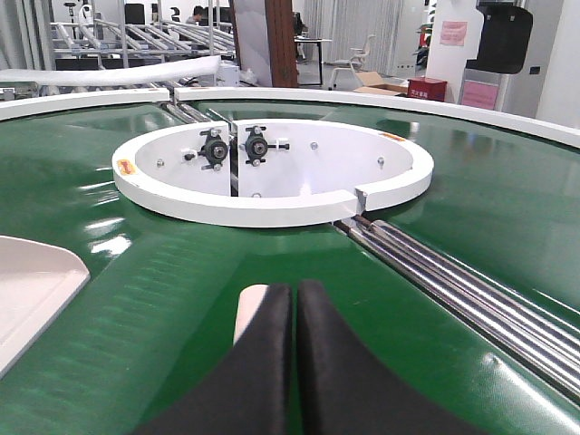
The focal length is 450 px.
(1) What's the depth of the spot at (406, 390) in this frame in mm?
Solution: Around 73 mm.
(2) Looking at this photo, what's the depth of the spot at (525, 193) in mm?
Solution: About 842 mm.
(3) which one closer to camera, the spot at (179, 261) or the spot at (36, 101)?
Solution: The spot at (179, 261) is nearer the lens.
